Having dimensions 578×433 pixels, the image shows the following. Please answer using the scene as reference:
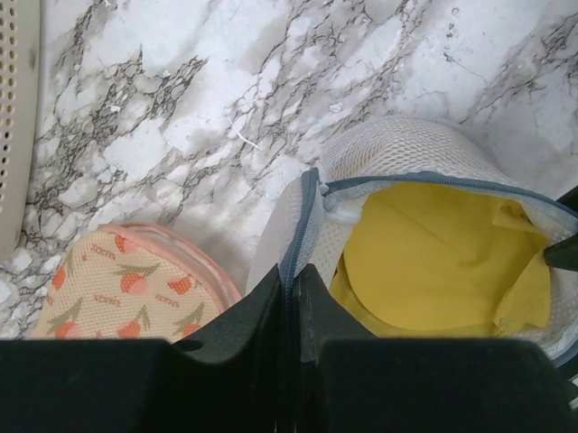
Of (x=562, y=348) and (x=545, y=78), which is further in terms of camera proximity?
(x=545, y=78)

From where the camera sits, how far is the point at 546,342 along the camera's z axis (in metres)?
0.216

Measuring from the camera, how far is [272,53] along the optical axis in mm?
328

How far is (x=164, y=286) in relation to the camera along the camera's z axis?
327mm

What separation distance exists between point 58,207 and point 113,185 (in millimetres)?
58

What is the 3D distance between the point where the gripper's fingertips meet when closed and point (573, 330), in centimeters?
17.6

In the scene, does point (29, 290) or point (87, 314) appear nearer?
point (87, 314)

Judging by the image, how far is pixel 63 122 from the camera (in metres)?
0.357

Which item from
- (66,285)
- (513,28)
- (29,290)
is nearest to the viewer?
(513,28)

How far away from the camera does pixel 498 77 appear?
1.015ft

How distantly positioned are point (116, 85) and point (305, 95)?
16.4 cm

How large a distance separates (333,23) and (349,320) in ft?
0.969

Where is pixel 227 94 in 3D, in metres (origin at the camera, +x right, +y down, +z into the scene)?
(-0.052, -0.104, 0.337)

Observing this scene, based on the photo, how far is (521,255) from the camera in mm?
227

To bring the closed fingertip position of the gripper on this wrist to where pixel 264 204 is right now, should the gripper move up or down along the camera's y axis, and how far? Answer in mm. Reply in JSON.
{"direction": "up", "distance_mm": 31}

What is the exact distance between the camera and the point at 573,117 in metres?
0.307

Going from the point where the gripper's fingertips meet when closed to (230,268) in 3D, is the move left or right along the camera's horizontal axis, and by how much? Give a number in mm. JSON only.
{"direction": "left", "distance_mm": 54}

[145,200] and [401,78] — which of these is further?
[145,200]

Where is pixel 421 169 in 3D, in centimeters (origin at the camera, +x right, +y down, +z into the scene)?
(6.6, -2.3, 19.1)

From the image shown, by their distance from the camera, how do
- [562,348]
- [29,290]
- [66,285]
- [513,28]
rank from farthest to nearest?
[29,290]
[66,285]
[513,28]
[562,348]

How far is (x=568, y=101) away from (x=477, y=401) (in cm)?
36.6

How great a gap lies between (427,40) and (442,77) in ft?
0.105

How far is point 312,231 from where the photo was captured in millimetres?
148

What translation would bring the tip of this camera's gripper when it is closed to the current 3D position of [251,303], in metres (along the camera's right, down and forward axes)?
(-0.011, 0.002, -0.049)

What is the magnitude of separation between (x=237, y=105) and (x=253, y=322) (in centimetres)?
27.9

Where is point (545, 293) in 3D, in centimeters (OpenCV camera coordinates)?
(14.9, 4.5, 21.6)

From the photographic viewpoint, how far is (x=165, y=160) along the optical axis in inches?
13.83
